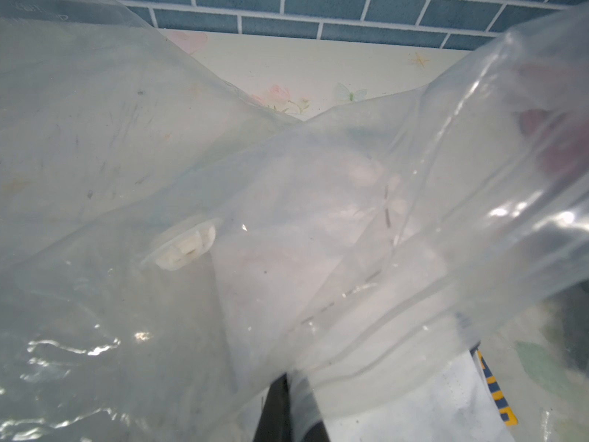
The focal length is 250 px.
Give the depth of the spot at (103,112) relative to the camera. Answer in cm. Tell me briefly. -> The range from the camera to the spot at (103,112) is 25.9 centimetres.
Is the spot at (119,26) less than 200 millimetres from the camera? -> no
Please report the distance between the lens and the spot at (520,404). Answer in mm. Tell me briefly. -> The z-distance from the camera to the spot at (520,404) is 186 millimetres.
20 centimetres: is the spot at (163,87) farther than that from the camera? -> yes
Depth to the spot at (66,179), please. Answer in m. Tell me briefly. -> The spot at (66,179) has a depth from the camera of 0.221 metres.
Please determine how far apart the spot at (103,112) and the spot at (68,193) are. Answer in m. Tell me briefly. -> The spot at (103,112) and the spot at (68,193) sit about 0.094 metres from each other.
